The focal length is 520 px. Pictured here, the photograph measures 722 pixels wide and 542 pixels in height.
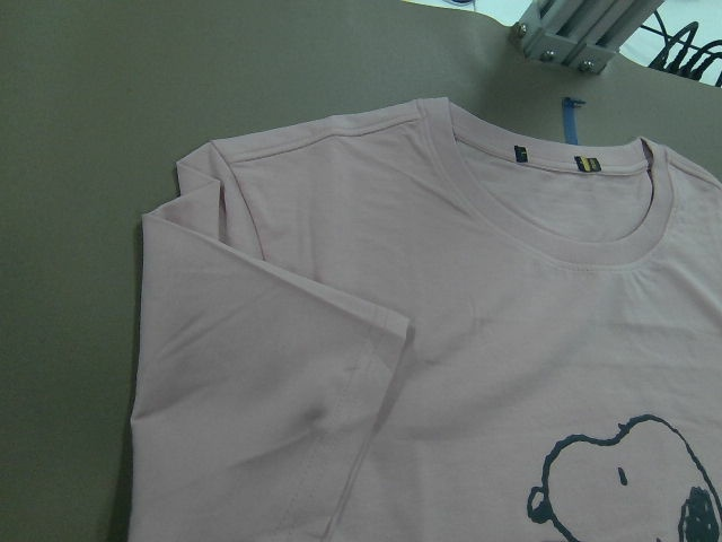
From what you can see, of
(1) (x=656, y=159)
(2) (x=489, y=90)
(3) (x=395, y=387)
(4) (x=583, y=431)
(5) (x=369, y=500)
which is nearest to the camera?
(5) (x=369, y=500)

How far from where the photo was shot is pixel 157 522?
20.6 centimetres

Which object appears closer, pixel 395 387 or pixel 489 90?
pixel 395 387

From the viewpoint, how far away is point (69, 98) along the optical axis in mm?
261

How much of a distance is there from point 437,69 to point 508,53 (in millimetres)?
62

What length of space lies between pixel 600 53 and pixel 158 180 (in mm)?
310

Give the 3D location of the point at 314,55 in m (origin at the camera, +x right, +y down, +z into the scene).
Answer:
(-0.029, -0.133, 0.320)

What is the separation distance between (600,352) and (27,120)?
323mm

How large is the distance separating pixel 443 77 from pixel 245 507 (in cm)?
28.0

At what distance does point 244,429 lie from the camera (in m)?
0.228

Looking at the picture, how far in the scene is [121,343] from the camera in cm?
22.7

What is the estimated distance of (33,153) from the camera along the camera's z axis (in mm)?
246

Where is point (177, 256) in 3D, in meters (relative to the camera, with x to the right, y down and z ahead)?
(-0.087, -0.008, 0.248)

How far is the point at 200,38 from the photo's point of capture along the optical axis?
29.9 centimetres

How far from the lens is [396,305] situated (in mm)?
272

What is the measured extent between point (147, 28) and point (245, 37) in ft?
0.177

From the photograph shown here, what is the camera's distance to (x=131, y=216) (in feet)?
0.816

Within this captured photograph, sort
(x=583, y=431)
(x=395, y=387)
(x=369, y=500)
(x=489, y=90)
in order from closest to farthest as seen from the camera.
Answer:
(x=369, y=500) < (x=395, y=387) < (x=583, y=431) < (x=489, y=90)

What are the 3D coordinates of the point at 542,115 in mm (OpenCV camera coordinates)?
(124, -109, 360)

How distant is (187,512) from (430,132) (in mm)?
242

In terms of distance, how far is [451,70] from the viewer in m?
0.351

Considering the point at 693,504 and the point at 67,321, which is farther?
the point at 693,504

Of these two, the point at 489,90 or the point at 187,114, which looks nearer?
the point at 187,114
